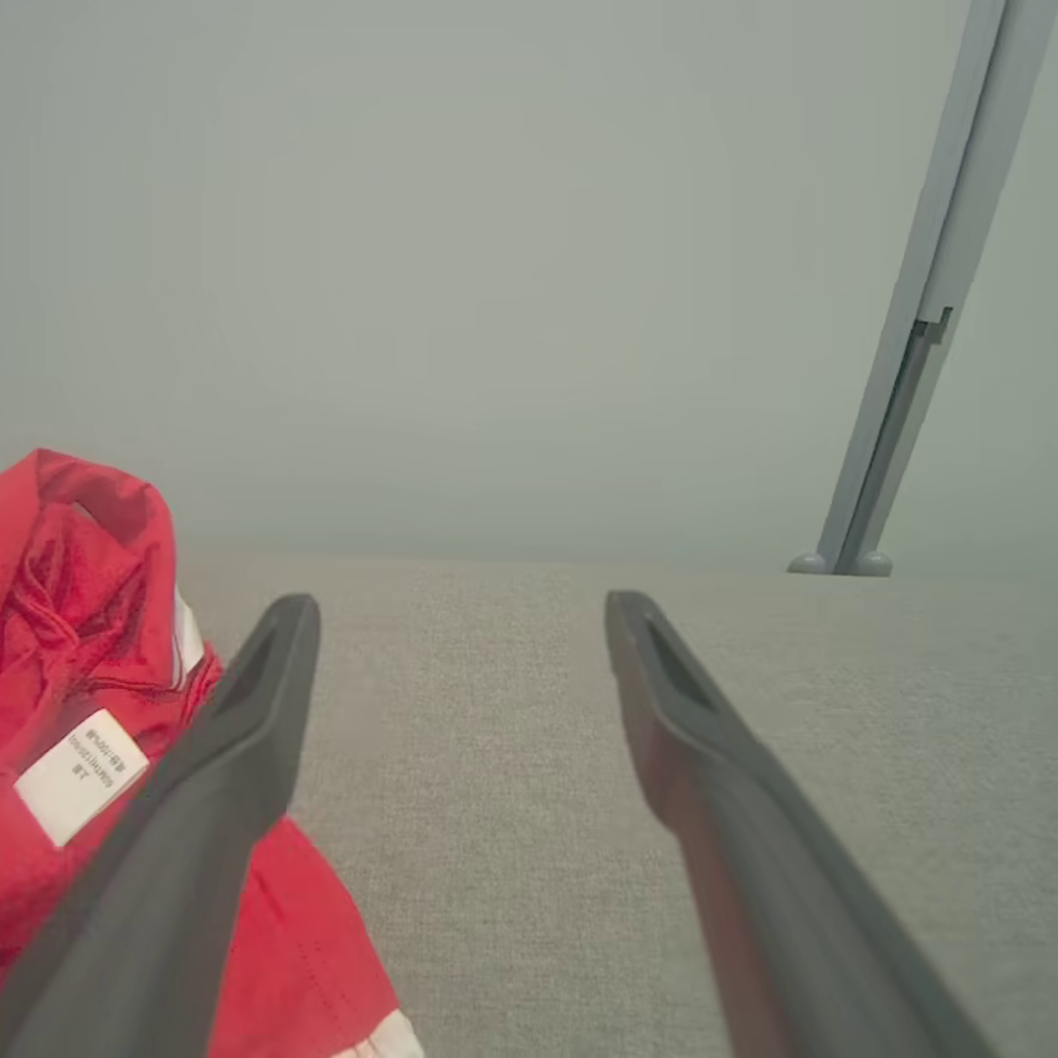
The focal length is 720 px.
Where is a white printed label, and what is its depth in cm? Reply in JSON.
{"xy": [93, 761], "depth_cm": 20.1}
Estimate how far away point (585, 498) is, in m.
0.743
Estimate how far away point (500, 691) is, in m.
0.355
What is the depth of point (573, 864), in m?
0.266
